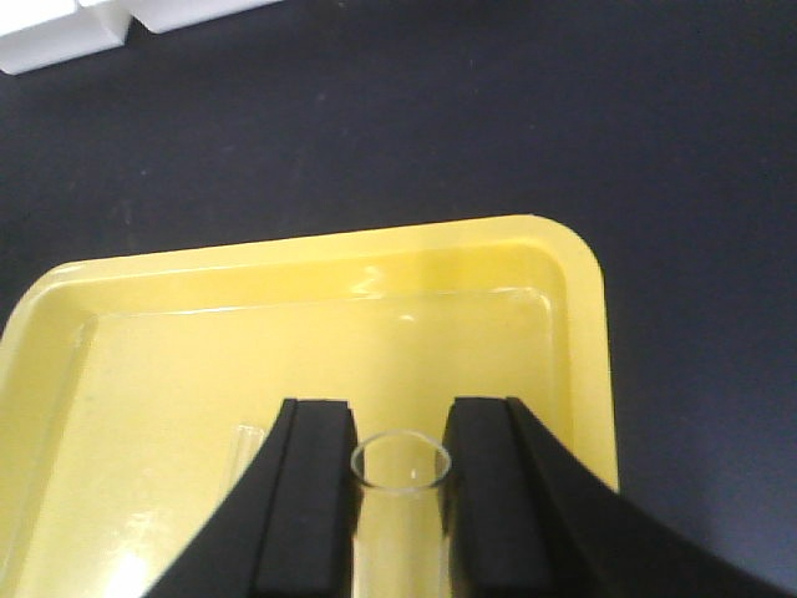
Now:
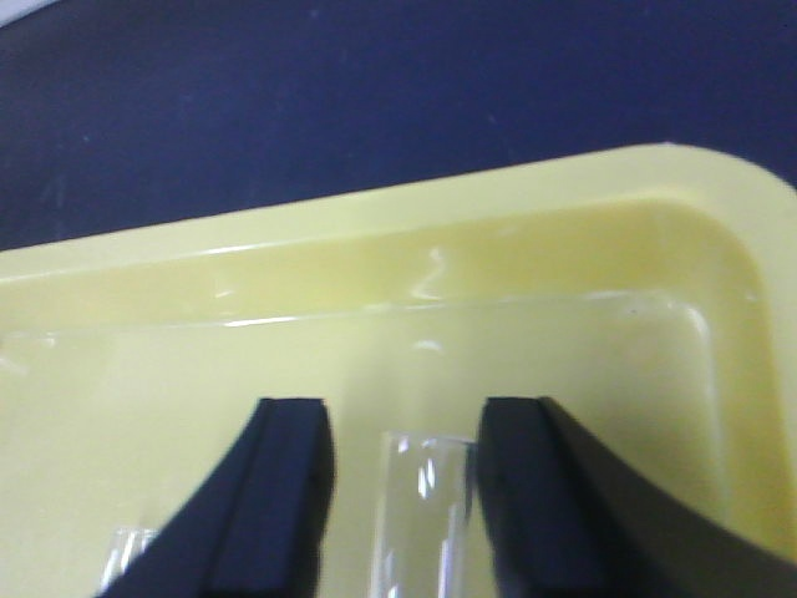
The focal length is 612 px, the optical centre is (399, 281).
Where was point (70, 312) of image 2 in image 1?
[153, 299]
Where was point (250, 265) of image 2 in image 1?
[295, 270]
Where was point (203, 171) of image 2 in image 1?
[244, 204]
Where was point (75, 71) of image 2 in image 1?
[126, 117]
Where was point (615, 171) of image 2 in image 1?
[503, 226]
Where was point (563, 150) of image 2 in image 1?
[482, 206]
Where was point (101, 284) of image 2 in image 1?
[186, 280]
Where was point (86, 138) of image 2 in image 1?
[144, 173]
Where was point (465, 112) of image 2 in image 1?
[425, 178]
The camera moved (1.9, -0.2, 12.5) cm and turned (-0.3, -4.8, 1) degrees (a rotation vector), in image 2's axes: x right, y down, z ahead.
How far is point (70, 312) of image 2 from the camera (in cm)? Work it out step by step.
Same point in image 1: (153, 299)
Lens distortion: small
With the camera's turn undone = (153, 299) rotated by (0.3, 4.8, -1) degrees = (211, 299)
Shift in x = 211 − 70 = 141 px
Pixels from centre = 211 − 399 = -188 px
Depth = (focal length × move right − pixels from centre × move ahead) / shift = (612 × 1.9 − (-188) × 12.5) / 141 = (1162.8 − (-2350)) / 141 = 3512.8 / 141 = 24.9 cm
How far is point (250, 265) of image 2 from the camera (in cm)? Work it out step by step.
Same point in image 1: (295, 270)
Lens distortion: small
With the camera's turn undone = (295, 270) rotated by (0.3, 4.8, -1) degrees = (347, 268)
Shift in x = 347 − 250 = 97 px
Pixels from centre = 347 − 399 = -52 px
Depth = (focal length × move right − pixels from centre × move ahead) / shift = (612 × 1.9 − (-52) × 12.5) / 97 = (1162.8 − (-650)) / 97 = 1812.8 / 97 = 18.7 cm
